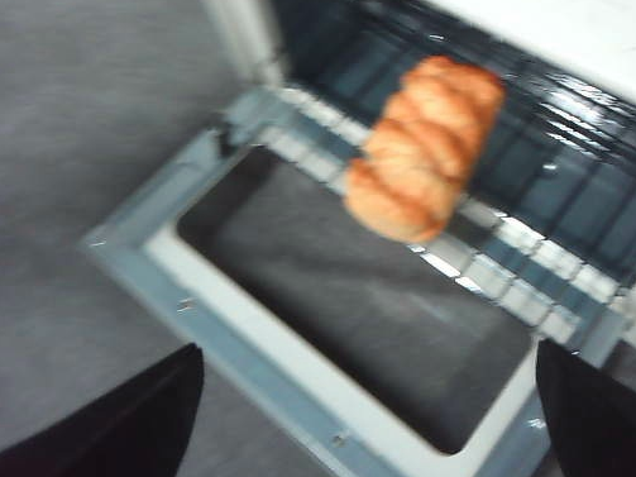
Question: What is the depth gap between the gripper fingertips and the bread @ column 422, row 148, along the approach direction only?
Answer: Still 16.9 cm.

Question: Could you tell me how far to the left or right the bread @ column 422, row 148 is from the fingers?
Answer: 2.6 cm to the right, roughly.

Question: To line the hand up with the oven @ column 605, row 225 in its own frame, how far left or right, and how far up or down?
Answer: To line the gripper up with the oven @ column 605, row 225 in its own frame, it should move 15.1 cm to the right and 6.2 cm down.

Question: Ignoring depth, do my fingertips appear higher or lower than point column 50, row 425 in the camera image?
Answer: The fingertips are higher in the camera image.

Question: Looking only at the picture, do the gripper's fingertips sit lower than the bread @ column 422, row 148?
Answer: Yes.

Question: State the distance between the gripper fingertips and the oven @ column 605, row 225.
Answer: The fingertips are 28.8 cm from the oven @ column 605, row 225.

